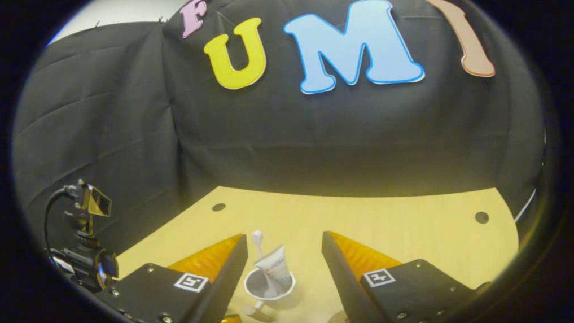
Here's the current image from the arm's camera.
Prompt: Which is closest to the camera between the spot at pixel 175,99 and the spot at pixel 285,213?
Response: the spot at pixel 285,213

Prompt: What distance separates the spot at pixel 386,138 from the spot at pixel 165,239, in mm?
Response: 759 mm

Prompt: Compute the norm of the vector from the spot at pixel 175,99 to the spot at pixel 183,121. Give it in mm.
Response: 168 mm

Prompt: Where along the depth axis is the spot at pixel 386,138, counting from the camera, in mm?
Response: 440 mm

